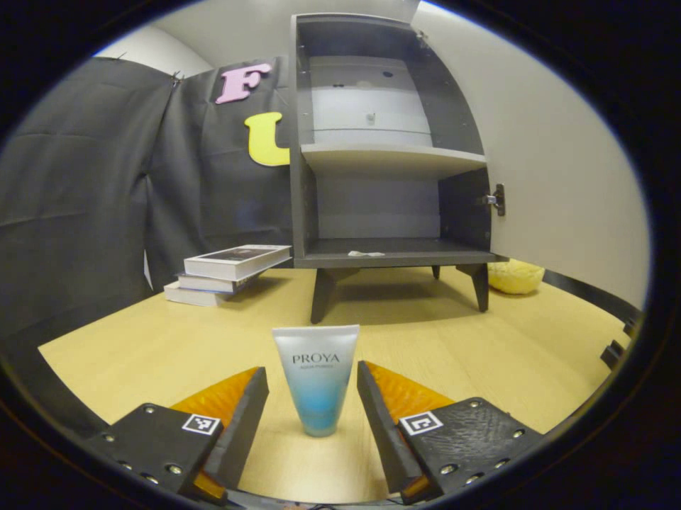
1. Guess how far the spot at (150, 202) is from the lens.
0.202 metres
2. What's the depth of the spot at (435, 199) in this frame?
0.175 metres
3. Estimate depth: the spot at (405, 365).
0.080 metres
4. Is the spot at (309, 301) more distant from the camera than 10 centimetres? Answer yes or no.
yes
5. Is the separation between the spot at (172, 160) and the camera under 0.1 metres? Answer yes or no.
no
